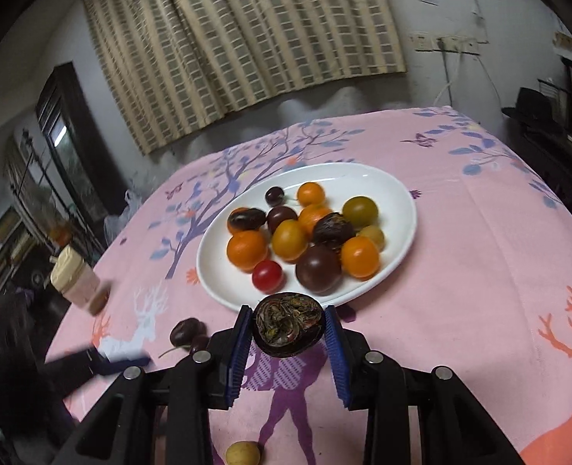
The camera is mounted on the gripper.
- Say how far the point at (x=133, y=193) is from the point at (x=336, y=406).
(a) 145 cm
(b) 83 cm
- a
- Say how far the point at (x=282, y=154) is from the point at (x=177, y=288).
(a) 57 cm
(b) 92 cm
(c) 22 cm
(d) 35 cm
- d
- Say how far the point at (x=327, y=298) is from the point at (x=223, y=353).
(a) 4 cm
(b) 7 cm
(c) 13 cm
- c
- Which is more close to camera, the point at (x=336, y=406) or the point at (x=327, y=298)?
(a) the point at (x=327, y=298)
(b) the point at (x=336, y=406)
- b
